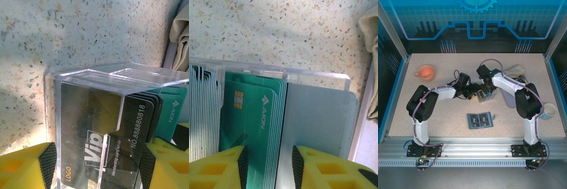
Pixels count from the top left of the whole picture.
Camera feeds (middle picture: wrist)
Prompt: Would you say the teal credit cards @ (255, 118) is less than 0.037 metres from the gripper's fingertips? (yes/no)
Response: Yes

